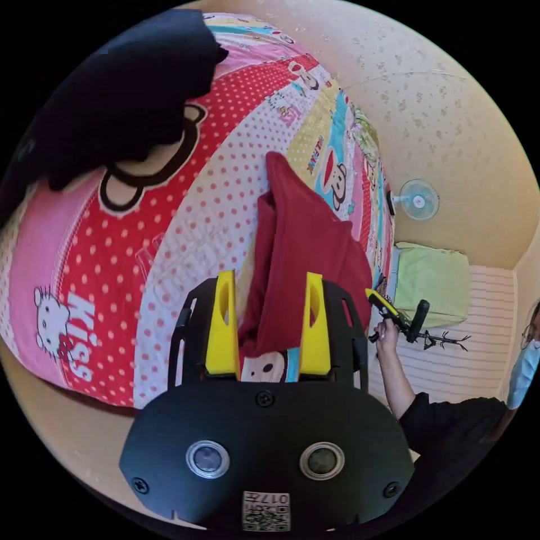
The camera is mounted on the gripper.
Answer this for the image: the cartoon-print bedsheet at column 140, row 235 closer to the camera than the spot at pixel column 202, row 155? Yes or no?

Yes.

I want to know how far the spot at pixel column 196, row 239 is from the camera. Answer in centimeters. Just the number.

20.7

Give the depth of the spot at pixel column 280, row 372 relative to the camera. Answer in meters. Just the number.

0.356

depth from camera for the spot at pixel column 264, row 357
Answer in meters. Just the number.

0.317

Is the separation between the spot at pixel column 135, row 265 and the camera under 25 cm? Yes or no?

Yes.

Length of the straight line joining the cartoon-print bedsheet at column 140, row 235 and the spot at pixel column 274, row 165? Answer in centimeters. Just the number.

26.3

